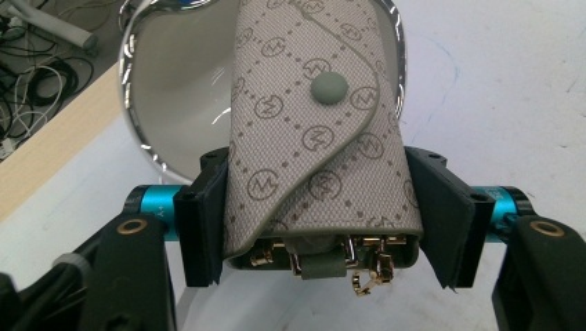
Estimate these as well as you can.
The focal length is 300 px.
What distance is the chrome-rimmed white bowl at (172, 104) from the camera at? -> 15.0 cm, roughly.
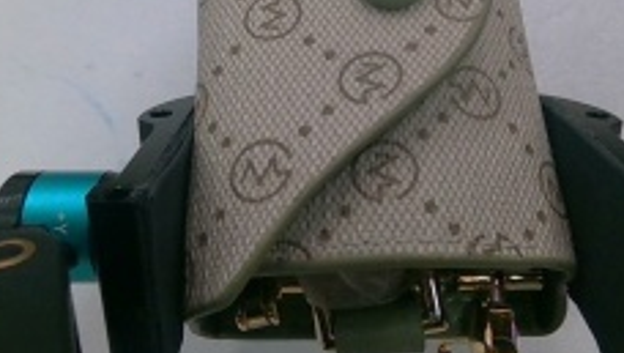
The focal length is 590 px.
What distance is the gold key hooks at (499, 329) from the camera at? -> 7.8 cm, roughly.
